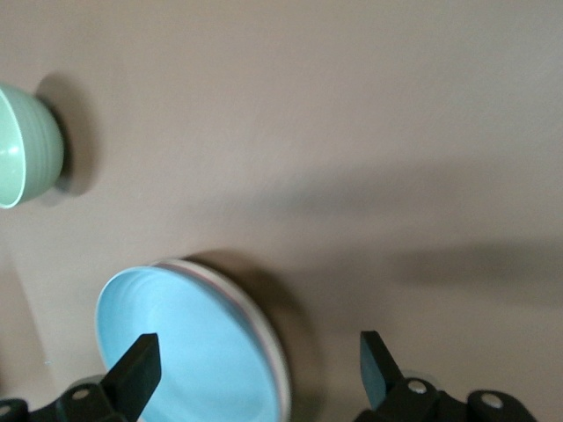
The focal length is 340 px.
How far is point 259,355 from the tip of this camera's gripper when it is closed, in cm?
9.7

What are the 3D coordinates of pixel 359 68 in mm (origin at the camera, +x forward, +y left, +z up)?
(212, -47, 90)

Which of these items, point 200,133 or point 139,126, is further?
point 139,126

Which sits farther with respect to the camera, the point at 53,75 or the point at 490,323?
the point at 53,75

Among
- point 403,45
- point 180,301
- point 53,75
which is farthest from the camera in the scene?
point 53,75

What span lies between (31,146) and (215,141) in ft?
0.663

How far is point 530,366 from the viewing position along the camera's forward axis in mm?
199

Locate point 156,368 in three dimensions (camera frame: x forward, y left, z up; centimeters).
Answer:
(14.5, 5.5, -6.7)

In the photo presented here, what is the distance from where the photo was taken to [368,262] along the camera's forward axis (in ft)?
0.776

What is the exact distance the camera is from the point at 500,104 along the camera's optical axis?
180 mm

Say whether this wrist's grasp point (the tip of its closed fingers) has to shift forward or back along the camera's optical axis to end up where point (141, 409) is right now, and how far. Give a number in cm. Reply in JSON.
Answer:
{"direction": "back", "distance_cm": 3.5}

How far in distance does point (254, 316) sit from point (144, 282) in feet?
0.396

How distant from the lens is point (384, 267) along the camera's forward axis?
231 mm

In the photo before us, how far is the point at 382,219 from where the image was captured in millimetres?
225

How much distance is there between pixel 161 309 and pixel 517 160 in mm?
307

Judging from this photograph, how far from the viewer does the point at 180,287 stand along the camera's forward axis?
0.303 metres

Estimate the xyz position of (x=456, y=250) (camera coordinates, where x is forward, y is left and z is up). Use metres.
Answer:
(0.206, -0.106, -0.023)

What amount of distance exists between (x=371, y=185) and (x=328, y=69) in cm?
8.1

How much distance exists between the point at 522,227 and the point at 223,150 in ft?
0.694

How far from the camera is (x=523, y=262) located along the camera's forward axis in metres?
0.190

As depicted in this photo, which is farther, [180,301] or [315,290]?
[180,301]

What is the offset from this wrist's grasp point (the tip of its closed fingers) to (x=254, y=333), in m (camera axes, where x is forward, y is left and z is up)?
(0.091, 0.011, -0.031)

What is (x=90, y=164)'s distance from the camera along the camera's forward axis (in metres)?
0.369

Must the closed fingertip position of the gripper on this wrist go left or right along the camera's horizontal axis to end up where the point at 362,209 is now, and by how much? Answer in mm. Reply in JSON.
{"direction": "right", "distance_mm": 64}

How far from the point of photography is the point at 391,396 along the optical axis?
100 millimetres

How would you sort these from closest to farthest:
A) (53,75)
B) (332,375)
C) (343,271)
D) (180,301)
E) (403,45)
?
1. (403,45)
2. (343,271)
3. (332,375)
4. (180,301)
5. (53,75)

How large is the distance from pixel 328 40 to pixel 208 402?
321mm
